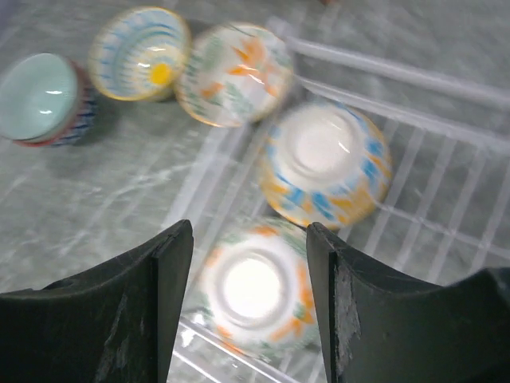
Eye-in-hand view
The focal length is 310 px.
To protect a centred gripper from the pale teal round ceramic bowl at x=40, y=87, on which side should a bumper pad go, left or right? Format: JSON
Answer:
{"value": "left"}
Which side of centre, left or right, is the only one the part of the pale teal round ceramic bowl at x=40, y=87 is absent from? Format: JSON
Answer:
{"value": "right"}
